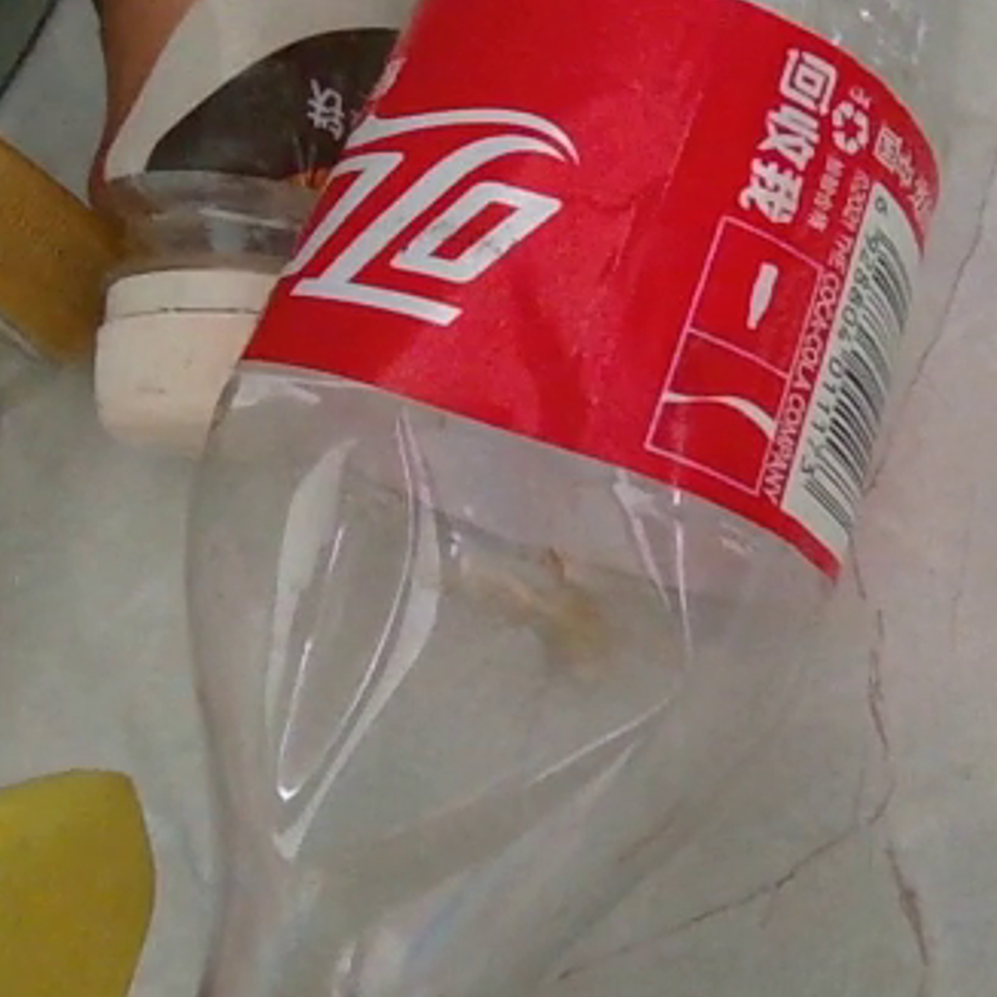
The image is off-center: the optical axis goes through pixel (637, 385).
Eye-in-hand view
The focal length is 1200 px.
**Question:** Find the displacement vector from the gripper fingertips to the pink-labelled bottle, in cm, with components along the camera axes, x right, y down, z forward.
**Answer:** -0.9, -2.9, 0.6

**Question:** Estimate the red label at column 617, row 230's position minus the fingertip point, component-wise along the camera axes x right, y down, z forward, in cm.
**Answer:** -0.3, -4.8, 0.9

